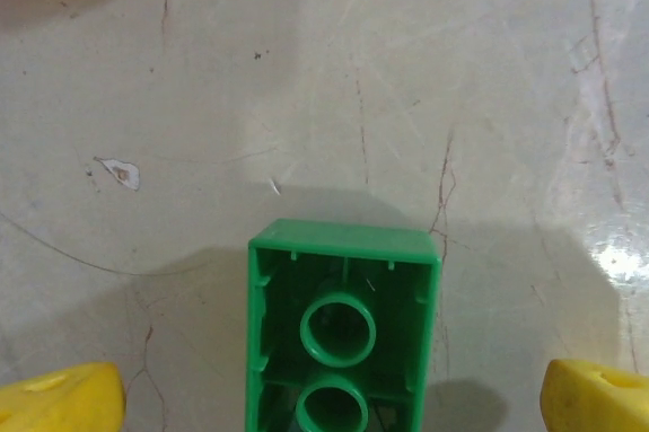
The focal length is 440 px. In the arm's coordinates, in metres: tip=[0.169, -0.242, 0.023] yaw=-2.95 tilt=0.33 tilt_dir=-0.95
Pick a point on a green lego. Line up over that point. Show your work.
Green lego: pixel (342, 296)
Where the gripper would land: (331, 386)
Gap right in the picture ≈ 0.004 m
Gap up in the picture ≈ 0.025 m
Picture right, in the arm's axes = (cos(yaw), sin(yaw)) = (cos(-2.95), sin(-2.95)) = (-0.982, -0.190)
Picture up, in the arm's axes = (-sin(yaw), cos(yaw)) = (0.190, -0.982)
Move = gap right * picture right + gap up * picture up = 0.004 * (-0.982, -0.190) + 0.025 * (0.190, -0.982) = (0.001, -0.025) m
New position = tip + move = (0.169, -0.242) + (0.001, -0.025) = (0.170, -0.267) m
Length of the move = sqrt(0.001^2 + (-0.025)^2) = 0.025 m
Already lined up (within 0.02 m)? 0.025 >= 0.02, so no
